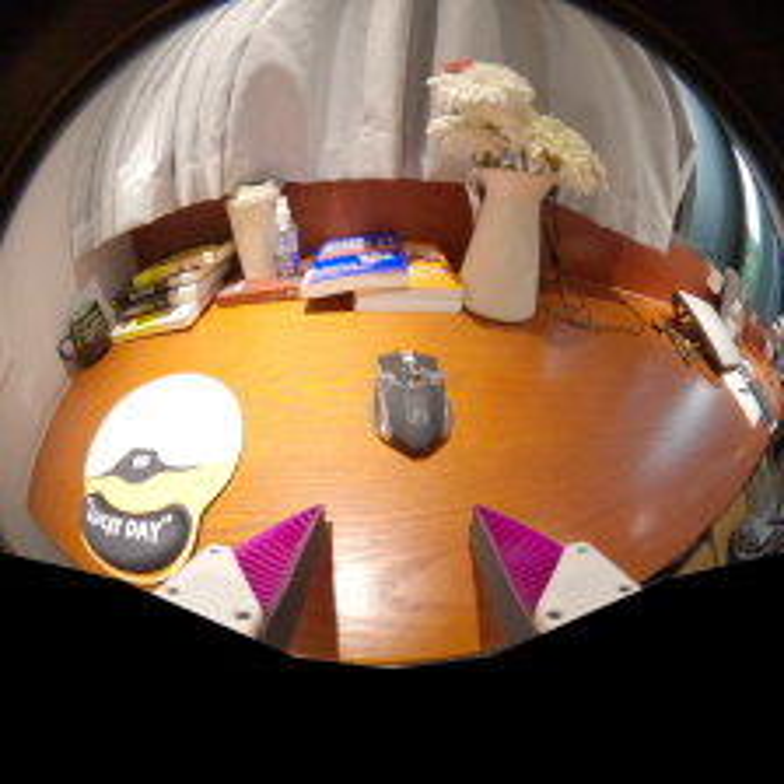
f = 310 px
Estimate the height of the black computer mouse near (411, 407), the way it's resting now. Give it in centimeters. 3.8 centimetres
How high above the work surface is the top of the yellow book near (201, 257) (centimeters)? 9.7 centimetres
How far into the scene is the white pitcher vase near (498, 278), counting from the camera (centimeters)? 37.5 centimetres
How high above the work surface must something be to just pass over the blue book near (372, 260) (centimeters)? 6.3 centimetres
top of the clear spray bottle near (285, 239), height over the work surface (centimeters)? 15.7 centimetres
